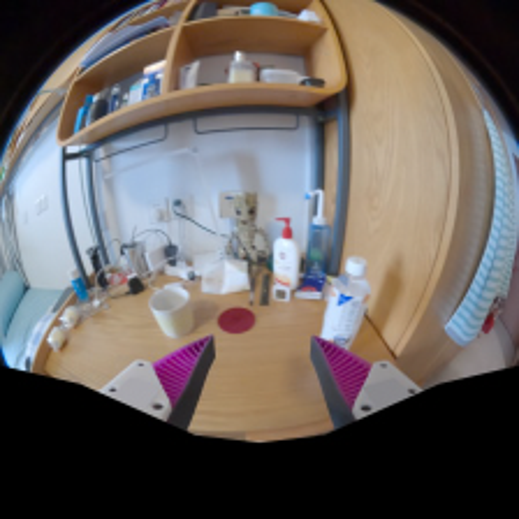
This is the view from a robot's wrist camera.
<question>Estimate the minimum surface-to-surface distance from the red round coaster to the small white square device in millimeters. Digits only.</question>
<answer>79</answer>
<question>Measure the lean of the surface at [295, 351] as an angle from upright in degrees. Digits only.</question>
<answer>90</answer>
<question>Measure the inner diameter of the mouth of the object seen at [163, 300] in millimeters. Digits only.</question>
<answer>85</answer>
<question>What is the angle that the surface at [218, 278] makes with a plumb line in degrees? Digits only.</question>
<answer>26</answer>
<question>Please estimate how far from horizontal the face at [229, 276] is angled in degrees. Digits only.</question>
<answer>62</answer>
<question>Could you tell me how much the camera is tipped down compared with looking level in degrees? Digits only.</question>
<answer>28</answer>
